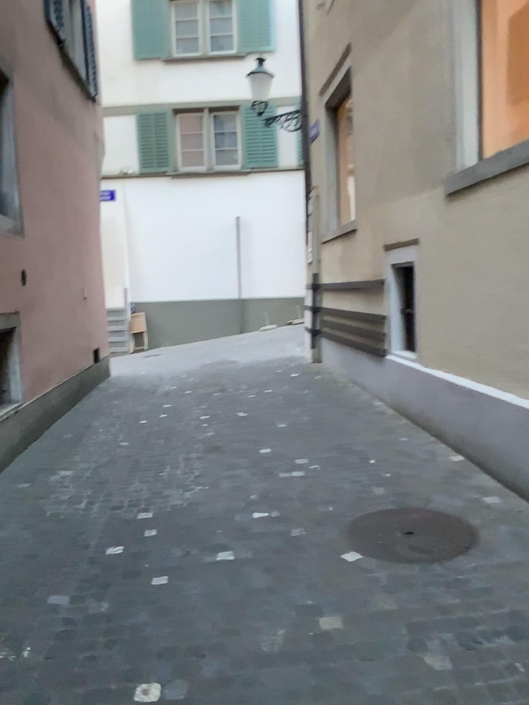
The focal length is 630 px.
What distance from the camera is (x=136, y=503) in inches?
161

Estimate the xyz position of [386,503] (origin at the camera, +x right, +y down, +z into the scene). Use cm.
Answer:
(74, 92, 382)

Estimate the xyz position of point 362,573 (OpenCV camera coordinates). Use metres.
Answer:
(0.46, 1.05, 2.98)

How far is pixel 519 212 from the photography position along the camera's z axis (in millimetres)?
3786

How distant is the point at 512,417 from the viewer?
12.8ft

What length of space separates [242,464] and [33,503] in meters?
1.50

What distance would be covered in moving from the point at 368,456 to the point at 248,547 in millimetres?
1716

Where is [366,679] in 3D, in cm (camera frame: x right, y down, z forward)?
(36, 115, 223)

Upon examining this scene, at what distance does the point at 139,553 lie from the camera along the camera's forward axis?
3353mm

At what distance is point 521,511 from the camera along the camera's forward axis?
3548mm

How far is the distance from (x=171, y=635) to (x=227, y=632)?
229 mm

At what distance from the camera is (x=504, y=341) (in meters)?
4.08

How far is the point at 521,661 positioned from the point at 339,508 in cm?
159

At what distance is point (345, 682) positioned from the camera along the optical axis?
223 centimetres

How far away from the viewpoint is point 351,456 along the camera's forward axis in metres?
4.82

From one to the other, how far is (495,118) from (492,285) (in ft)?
4.04

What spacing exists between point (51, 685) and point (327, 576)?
50.1 inches

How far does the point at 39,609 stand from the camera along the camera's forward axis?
9.28 feet
